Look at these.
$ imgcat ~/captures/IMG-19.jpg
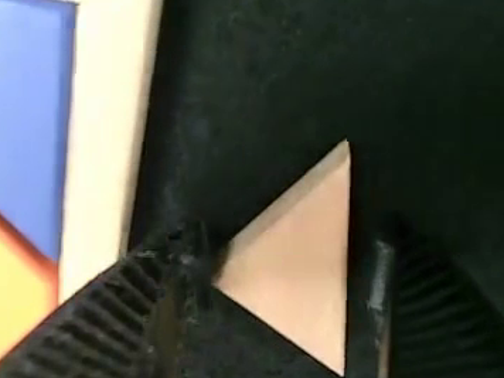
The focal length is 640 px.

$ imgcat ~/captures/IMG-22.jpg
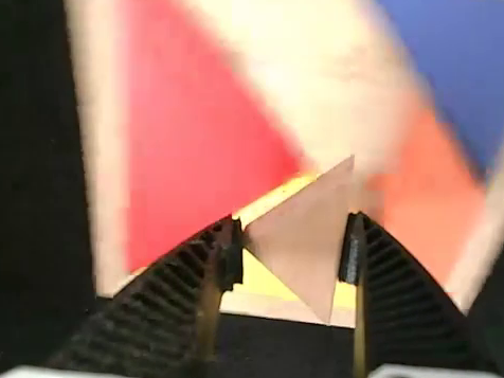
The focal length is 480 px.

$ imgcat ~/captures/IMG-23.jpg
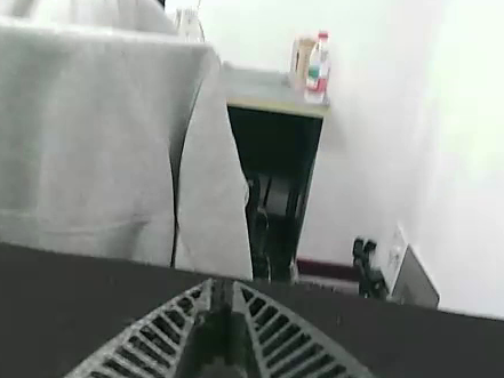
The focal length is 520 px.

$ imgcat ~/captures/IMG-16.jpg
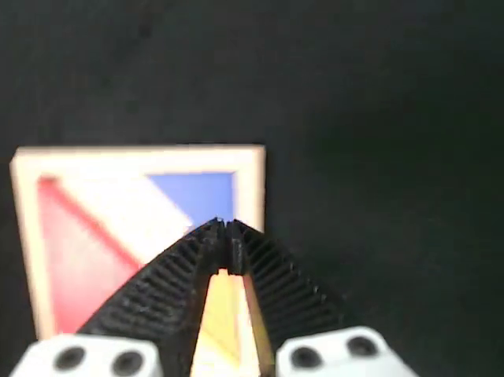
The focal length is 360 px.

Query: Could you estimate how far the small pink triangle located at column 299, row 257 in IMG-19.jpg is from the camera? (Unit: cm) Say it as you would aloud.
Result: Eleven centimetres
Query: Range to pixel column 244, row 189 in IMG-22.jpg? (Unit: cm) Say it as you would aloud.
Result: Fifteen centimetres
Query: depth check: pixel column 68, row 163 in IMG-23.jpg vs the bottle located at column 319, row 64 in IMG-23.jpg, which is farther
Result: The bottle located at column 319, row 64 in IMG-23.jpg
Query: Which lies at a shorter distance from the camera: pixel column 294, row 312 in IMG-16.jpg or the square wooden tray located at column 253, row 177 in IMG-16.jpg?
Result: Pixel column 294, row 312 in IMG-16.jpg
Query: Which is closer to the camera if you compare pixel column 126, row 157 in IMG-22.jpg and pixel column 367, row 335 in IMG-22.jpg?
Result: Pixel column 367, row 335 in IMG-22.jpg
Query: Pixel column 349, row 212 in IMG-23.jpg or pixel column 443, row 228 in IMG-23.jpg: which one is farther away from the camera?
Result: Pixel column 349, row 212 in IMG-23.jpg
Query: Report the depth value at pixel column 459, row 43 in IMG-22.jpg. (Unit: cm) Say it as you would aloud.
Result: Twelve centimetres
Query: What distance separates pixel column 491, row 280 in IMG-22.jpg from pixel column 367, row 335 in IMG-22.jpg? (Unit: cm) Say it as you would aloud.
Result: Ten centimetres
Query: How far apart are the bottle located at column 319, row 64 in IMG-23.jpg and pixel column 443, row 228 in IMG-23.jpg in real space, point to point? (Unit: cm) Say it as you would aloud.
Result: Sixty-six centimetres
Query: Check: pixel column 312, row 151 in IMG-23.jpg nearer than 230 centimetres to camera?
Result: Yes
